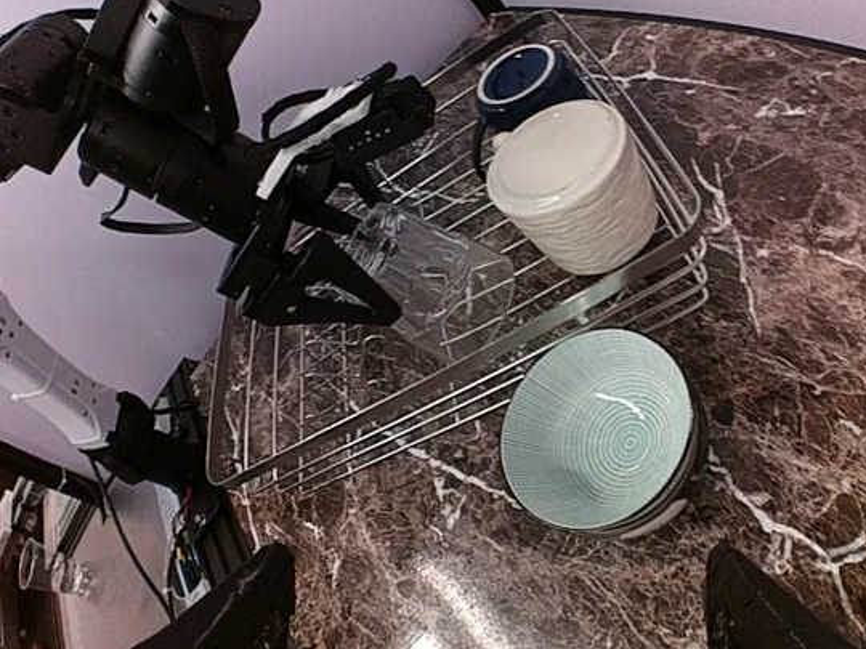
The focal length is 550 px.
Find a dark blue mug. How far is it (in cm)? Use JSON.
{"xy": [533, 77], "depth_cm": 39.8}
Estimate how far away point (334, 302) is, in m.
0.286
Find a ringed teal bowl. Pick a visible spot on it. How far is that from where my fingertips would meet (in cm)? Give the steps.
Where the fingertips would meet: pixel (500, 582), depth ≈ 9.4 cm
Ringed teal bowl: pixel (600, 415), depth ≈ 31.6 cm
Forward = object depth - fingertip depth = 31.6 - 9.4 = 22.2 cm
Right of the fingertips ≈ 6.0 cm
Down from the fingertips ≈ 1.4 cm
Total distance = sqrt(forward^2 + right^2 + down^2) = sqrt(22.2^2 + 6.0^2 + 1.4^2) = 23.0 cm
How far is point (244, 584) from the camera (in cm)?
7.5
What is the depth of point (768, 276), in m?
0.341
